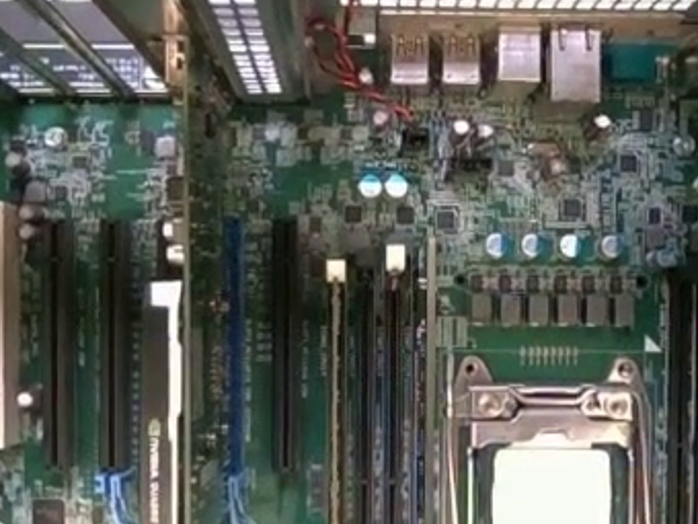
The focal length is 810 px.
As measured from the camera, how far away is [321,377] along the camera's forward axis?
0.29 metres

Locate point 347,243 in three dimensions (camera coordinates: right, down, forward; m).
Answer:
(0.000, -0.006, 0.296)

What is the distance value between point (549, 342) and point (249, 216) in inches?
4.66

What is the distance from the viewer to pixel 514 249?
0.971 ft

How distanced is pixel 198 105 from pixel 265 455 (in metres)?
0.13

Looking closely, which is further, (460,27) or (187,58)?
(460,27)

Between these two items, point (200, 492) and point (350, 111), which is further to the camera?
point (350, 111)

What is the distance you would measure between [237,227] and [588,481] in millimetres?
156

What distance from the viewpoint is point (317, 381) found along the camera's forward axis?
0.959ft

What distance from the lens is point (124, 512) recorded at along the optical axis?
28.4cm

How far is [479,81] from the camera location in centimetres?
28.6

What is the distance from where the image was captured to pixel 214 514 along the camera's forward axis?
0.25 metres

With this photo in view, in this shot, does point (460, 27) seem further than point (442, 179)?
No

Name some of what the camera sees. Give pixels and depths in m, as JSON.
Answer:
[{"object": "CPU socket", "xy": [555, 500], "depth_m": 0.282}]

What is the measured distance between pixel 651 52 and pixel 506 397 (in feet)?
0.43

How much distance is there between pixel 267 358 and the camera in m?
0.29

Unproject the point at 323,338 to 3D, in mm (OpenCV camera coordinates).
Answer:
(-9, 28, 294)

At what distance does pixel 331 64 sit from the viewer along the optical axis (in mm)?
288
